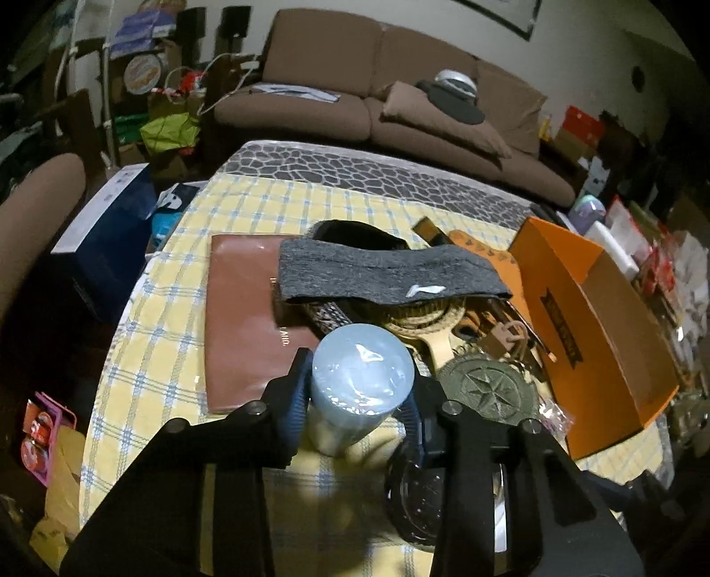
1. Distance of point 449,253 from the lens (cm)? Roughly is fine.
Approx. 23 cm.
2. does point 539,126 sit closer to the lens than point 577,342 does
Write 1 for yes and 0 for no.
0
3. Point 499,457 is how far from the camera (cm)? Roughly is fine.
Approx. 6 cm.
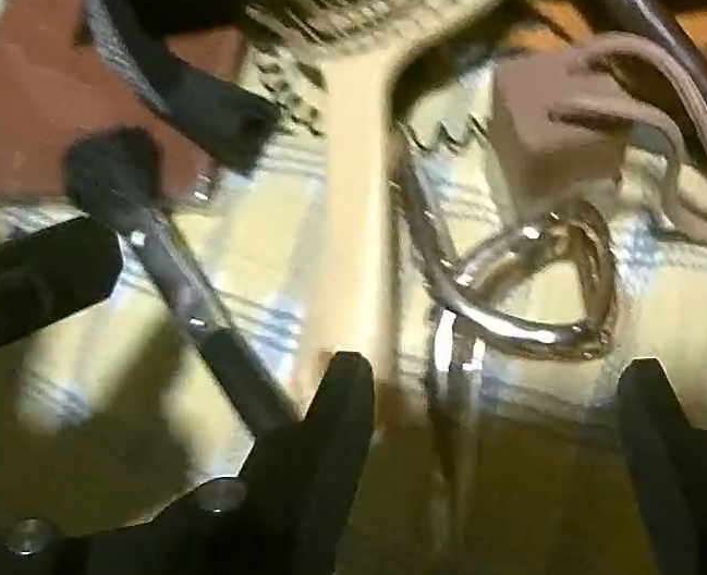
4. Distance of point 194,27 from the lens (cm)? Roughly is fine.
Approx. 21 cm.
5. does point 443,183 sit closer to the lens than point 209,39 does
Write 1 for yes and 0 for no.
1
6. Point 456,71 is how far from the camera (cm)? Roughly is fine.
Approx. 18 cm.
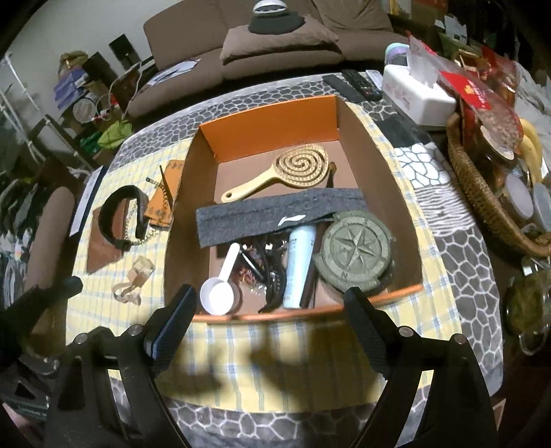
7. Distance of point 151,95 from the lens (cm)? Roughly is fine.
Approx. 85 cm.
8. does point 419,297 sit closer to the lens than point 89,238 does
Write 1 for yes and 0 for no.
1
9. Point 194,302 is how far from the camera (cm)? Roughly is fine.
Approx. 10 cm.
